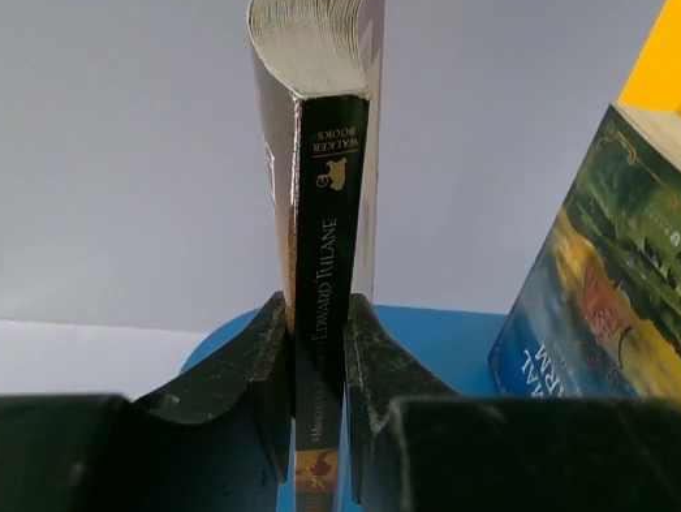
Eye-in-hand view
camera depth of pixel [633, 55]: 48.0 centimeters
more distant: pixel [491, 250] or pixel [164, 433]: pixel [491, 250]
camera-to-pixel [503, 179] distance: 57.2 centimeters
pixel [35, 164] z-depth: 55.9 centimeters
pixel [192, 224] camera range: 60.9 centimeters
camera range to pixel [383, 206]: 59.5 centimeters
